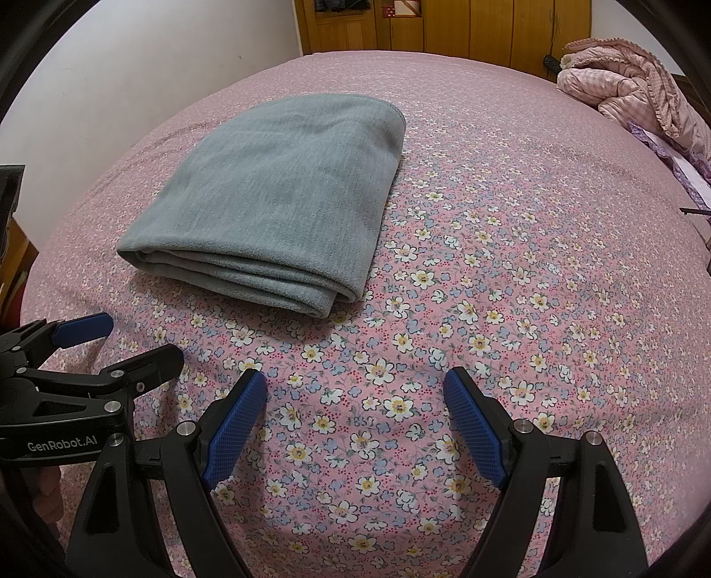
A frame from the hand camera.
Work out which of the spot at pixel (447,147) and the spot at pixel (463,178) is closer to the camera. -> the spot at pixel (463,178)
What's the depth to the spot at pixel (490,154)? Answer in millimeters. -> 249 mm
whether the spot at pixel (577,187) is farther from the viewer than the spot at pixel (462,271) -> yes
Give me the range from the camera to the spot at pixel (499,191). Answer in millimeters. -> 208 mm
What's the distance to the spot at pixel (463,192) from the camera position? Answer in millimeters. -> 207 mm
